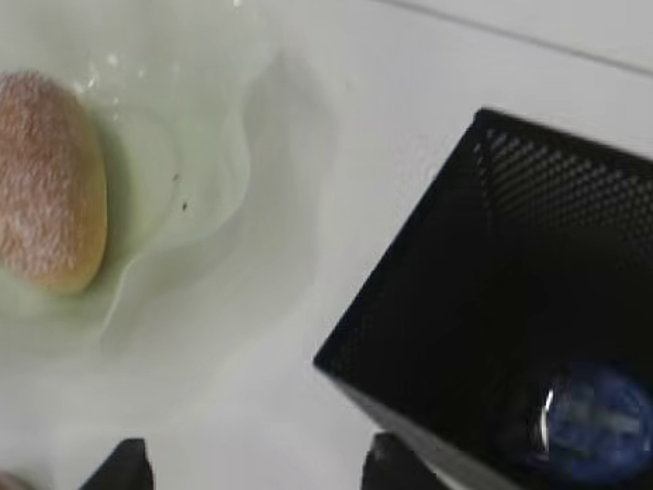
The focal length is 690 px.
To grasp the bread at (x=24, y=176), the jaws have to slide left.
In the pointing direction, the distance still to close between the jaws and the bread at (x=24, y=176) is 0.18 metres.
